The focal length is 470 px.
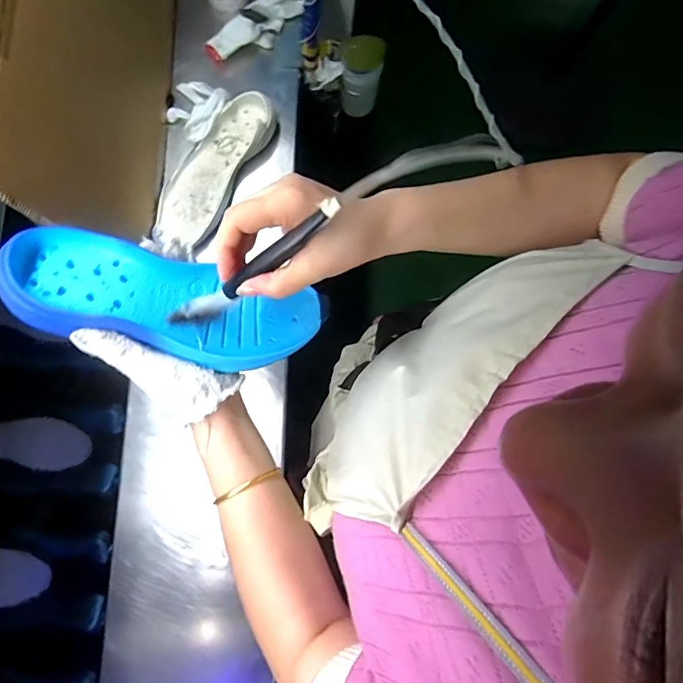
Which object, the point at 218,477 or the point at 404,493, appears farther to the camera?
the point at 218,477

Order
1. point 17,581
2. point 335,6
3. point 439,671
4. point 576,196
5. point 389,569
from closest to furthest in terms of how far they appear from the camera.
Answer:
point 439,671, point 389,569, point 576,196, point 17,581, point 335,6

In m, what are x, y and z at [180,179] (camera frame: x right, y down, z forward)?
(-0.258, -0.260, 0.695)

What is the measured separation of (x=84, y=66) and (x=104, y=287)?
41.0 cm

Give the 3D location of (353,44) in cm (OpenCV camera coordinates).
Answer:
(1.5, -51.5, 78.5)

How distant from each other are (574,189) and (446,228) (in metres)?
0.100

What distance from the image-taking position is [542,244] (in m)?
0.368

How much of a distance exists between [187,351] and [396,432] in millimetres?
169

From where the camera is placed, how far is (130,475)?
25.79 inches

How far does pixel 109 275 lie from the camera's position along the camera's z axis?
0.345 metres

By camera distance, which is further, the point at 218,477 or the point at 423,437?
the point at 218,477

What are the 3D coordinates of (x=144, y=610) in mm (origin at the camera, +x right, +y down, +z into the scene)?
(-284, 380, 651)

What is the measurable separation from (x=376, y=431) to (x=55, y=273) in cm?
26.4

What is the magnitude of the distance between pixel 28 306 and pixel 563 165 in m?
0.408

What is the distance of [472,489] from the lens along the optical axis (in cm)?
25.9

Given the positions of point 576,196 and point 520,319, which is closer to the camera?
point 520,319

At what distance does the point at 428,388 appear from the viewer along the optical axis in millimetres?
293

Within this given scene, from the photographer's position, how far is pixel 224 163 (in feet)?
2.312

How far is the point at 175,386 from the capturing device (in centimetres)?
34.7

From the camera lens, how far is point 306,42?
2.300ft

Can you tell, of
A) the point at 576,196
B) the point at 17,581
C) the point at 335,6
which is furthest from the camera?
the point at 335,6

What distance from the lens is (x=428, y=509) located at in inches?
10.49

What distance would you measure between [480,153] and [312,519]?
0.280 meters
